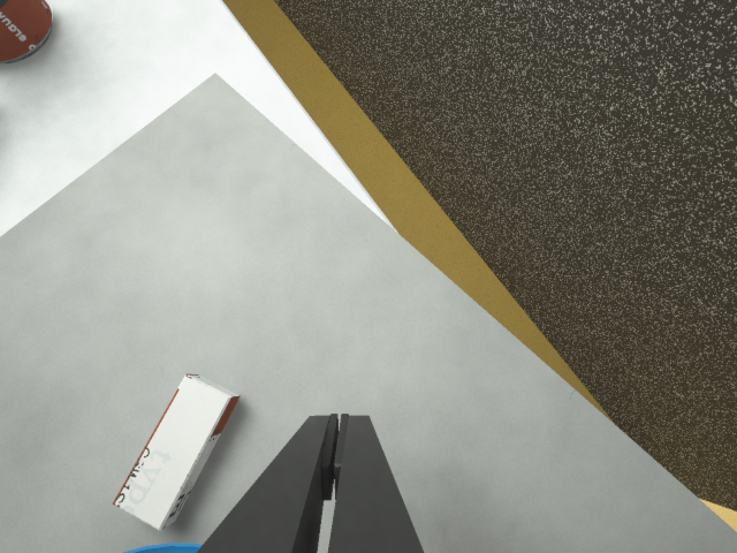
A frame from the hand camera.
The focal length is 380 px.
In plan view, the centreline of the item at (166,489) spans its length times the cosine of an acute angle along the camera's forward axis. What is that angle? ~25°
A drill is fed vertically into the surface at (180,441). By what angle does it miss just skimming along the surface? ~90°
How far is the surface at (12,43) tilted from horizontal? ~90°
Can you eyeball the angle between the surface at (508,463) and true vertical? ~90°
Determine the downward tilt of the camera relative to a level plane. ~74°
